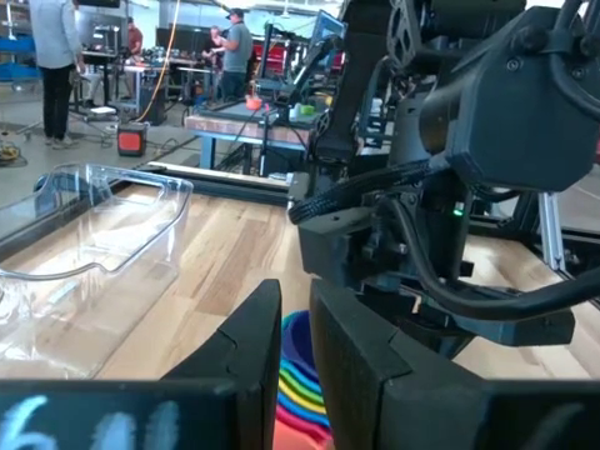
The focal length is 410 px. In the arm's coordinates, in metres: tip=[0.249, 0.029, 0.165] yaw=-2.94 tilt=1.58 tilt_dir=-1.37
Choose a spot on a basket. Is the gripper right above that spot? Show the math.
Basket: pixel (46, 333)
Going straight down, the gripper lands: below the image
Gap right in the image ≈ -0.186 m
Gap up in the image ≈ 0.212 m
Image right, in the arm's axes = (cos(yaw), sin(yaw)) = (cos(-2.94), sin(-2.94)) = (-0.980, -0.200)
Image up, in the arm's axes = (-sin(yaw), cos(yaw)) = (0.200, -0.980)
Move = gap right × image right + gap up × image up = -0.186 × (-0.980, -0.200) + 0.212 × (0.200, -0.980) = (0.225, -0.171) m
Target = tip + move = (0.249, 0.029) + (0.225, -0.171) = (0.474, -0.142) m
Distance to move = √(0.225² + (-0.171)²) = 0.283 m
Lined up (within 0.02 m)? 0.283 ≥ 0.02, so no
